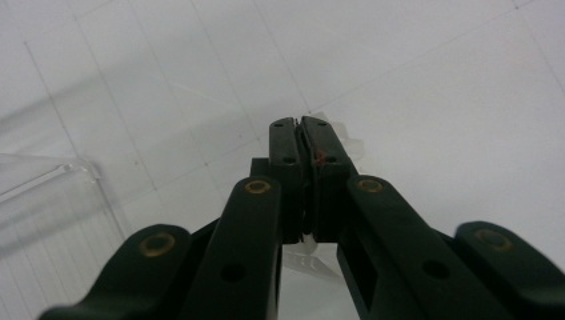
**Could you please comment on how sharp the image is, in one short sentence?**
The image is somewhat soft and a little grainy.

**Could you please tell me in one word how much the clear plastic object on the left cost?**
Unknown

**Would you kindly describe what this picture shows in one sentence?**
A black two-fingered gripper reaches over a white surface marked with faint lines and dots, with a clear plastic object at the left edge and something pale partly hidden behind the fingers.

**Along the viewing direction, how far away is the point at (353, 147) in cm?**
roughly 14.9 centimeters

